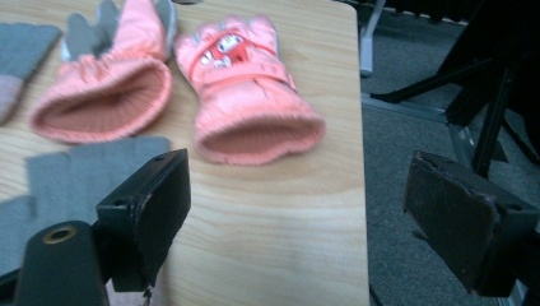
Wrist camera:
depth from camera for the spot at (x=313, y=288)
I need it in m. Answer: 0.165 m.
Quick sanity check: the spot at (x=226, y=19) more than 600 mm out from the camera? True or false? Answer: False.
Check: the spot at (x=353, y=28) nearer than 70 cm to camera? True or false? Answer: True.
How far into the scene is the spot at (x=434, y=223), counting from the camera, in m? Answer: 0.080 m.
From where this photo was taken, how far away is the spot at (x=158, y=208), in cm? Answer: 7.3 cm.
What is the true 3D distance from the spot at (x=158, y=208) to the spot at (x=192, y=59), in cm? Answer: 20.4 cm.
